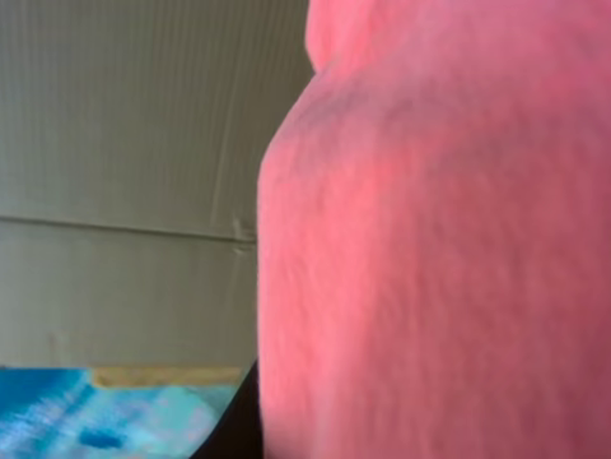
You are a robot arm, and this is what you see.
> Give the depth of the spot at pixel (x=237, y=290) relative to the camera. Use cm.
53
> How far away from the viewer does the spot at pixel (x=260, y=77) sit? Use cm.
41
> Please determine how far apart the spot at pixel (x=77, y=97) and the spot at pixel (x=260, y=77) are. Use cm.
17
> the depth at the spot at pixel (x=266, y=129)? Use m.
0.44
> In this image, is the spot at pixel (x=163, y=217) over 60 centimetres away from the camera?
No.
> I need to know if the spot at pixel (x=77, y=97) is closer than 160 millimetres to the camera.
No.
